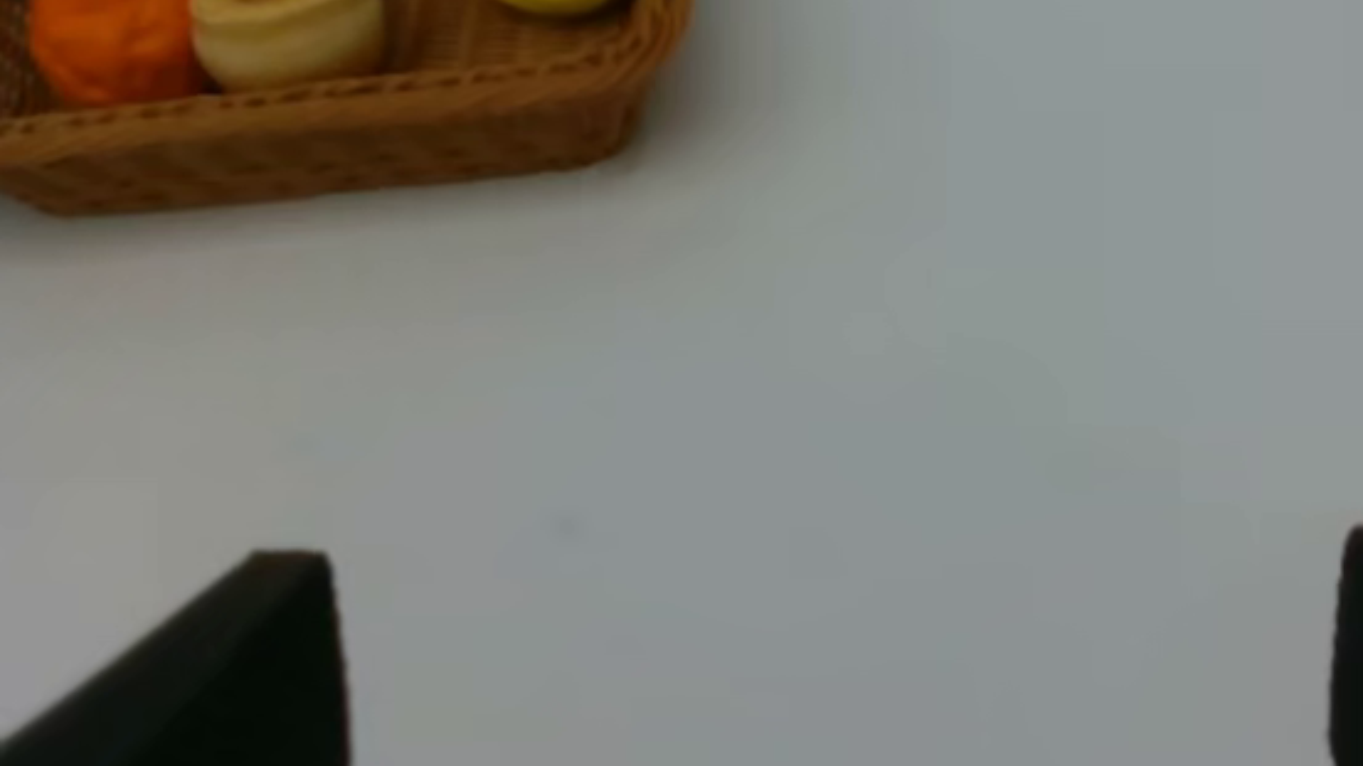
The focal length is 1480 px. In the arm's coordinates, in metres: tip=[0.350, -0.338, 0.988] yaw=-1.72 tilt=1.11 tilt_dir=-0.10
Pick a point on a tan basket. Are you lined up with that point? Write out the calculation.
Tan basket: pixel (321, 131)
Where the gripper would land if lowered straight down: below the picture
Gap right in the picture ≈ -0.187 m
Gap up in the picture ≈ 0.315 m
Picture right, in the arm's axes = (cos(yaw), sin(yaw)) = (cos(-1.72), sin(-1.72)) = (-0.149, -0.989)
Picture up, in the arm's axes = (-sin(yaw), cos(yaw)) = (0.989, -0.149)
Move = gap right * picture right + gap up * picture up = -0.187 * (-0.149, -0.989) + 0.315 * (0.989, -0.149) = (0.339, 0.138) m
Target = tip + move = (0.350, -0.338) + (0.339, 0.138) = (0.689, -0.200) m
Distance to move = sqrt(0.339^2 + 0.138^2) = 0.366 m
Lined up (within 0.02 m)? 0.366 >= 0.02, so no
